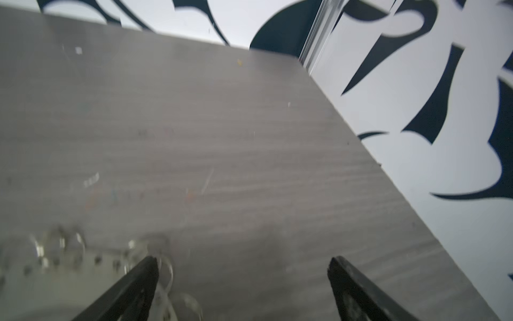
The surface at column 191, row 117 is 0 cm above the table.
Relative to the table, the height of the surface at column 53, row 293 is 0 cm.
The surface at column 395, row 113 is 3 cm above the table.
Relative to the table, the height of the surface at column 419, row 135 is 3 cm.
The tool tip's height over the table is 4 cm.
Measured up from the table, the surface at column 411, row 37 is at 11 cm.
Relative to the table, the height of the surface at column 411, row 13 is 14 cm.
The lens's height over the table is 15 cm.
